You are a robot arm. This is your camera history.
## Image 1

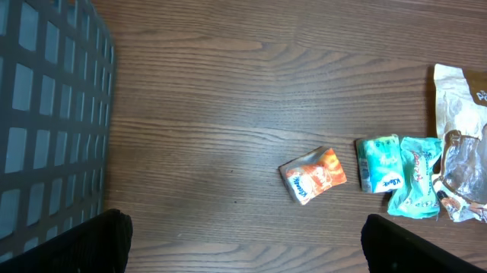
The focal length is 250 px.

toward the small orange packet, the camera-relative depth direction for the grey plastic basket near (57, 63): farther
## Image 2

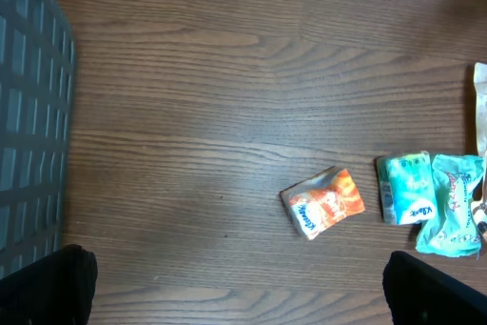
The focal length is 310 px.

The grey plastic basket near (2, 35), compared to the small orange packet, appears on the left side in the image.
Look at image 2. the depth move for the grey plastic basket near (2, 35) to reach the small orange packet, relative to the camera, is farther
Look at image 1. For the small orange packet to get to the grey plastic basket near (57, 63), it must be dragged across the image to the left.
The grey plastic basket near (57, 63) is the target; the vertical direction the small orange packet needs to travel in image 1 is up.
